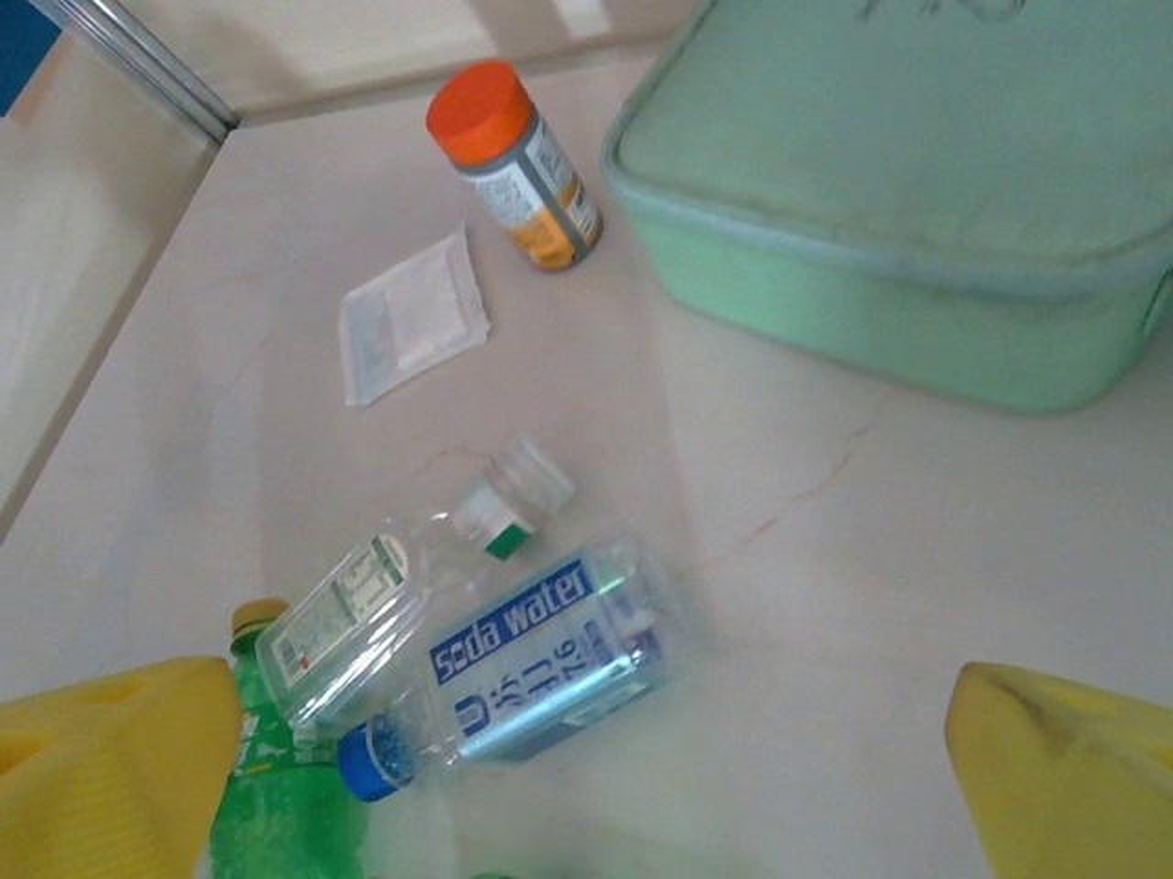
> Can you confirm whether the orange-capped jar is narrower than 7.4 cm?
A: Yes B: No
A
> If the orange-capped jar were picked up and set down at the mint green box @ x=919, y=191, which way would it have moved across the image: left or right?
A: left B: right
B
